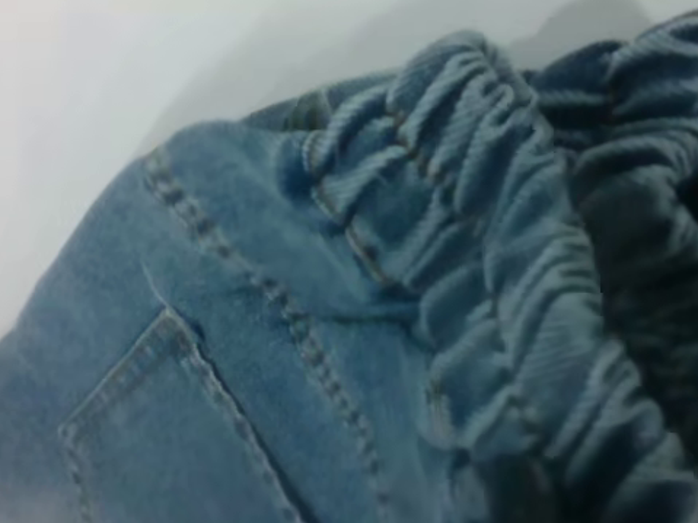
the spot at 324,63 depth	21 centimeters
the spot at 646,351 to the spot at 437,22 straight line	8 centimeters
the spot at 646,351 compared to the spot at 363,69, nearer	the spot at 646,351
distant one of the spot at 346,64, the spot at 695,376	the spot at 346,64
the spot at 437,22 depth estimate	19 centimeters
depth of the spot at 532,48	17 centimeters
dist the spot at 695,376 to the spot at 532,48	7 centimeters
